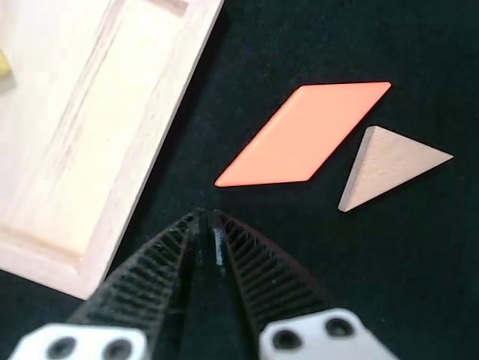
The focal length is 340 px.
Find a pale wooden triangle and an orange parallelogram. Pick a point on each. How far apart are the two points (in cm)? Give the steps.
Pale wooden triangle: pixel (389, 164), depth ≈ 13.5 cm
Orange parallelogram: pixel (302, 134), depth ≈ 13.1 cm
Gap across the image ≈ 3.7 cm
Depth gap = 13.5 - 13.1 = 0.4 cm
Distance = √(gap across the image² + depth gap²) = √(3.7² + 0.4²) = 3.7 cm
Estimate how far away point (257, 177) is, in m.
0.132
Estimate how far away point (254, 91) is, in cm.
13.4
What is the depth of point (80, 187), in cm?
13.1
